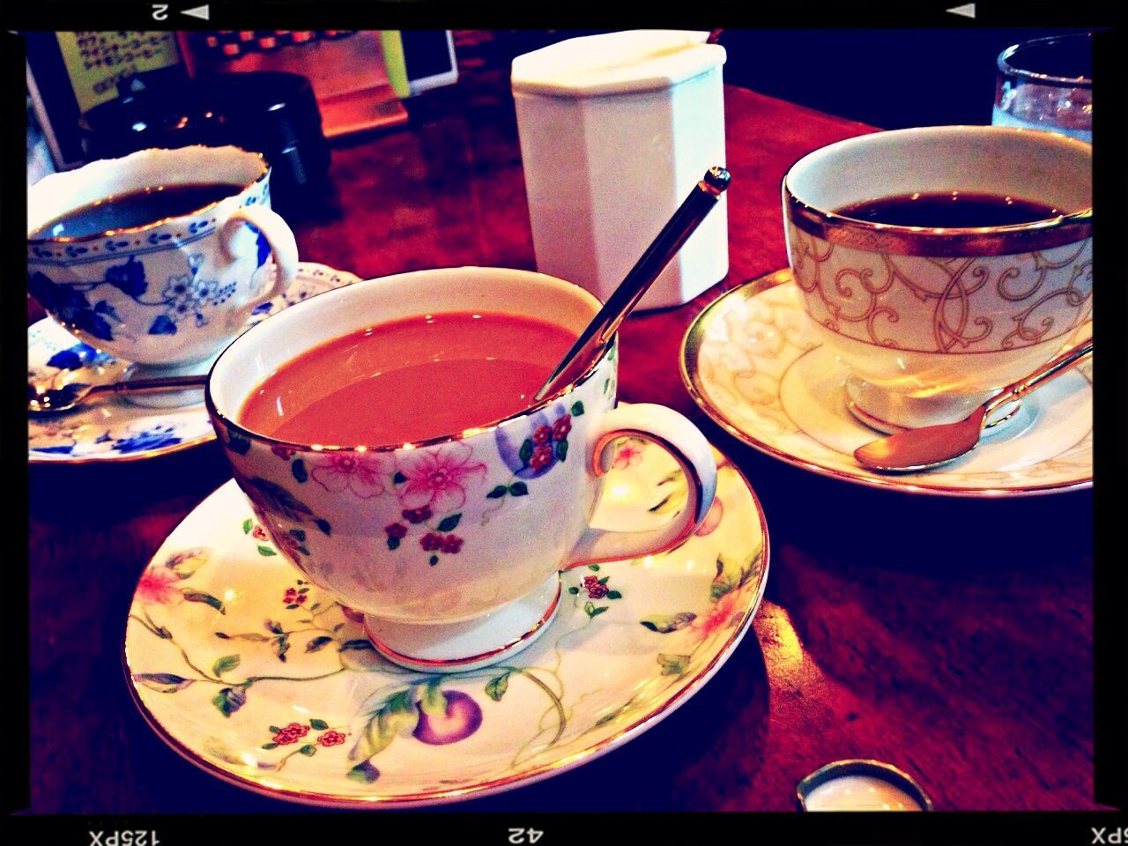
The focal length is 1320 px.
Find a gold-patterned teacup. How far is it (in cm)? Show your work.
Pixel: (941, 275)
Opposite edges: (819, 337), (1090, 176)
Size in pixels = √((1090 − 819)² + (337 − 176)²) = 315 px
Real size ≈ 8.5 cm
Depth = focal length × real size / size in pixels = 1320 × 8.5 / 315 = 35.6 cm
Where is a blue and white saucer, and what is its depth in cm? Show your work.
Pixel: (115, 413)
Opposite edges: (27, 438), (357, 280)
Size in pixels = √((357 − 27)² + (438 − 280)²) = 366 px
Real size ≈ 11.8 cm
Depth = focal length × real size / size in pixels = 1320 × 11.8 / 366 = 42.6 cm
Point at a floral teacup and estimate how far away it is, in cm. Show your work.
Pixel: (450, 493)
Opposite edges: (220, 439), (698, 524)
Size in pixels = √((698 − 220)² + (524 − 439)²) = 485 px
Real size ≈ 11.1 cm
Depth = focal length × real size / size in pixels = 1320 × 11.1 / 485 = 30.2 cm
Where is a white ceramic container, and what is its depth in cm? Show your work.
Pixel: (620, 156)
Opposite edges: (613, 34), (643, 307)
Size in pixels = √((643 − 613)² + (307 − 34)²) = 275 px
Real size ≈ 9.2 cm
Depth = focal length × real size / size in pixels = 1320 × 9.2 / 275 = 44.2 cm
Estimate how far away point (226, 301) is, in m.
0.442
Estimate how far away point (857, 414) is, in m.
0.378
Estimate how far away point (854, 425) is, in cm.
37.5
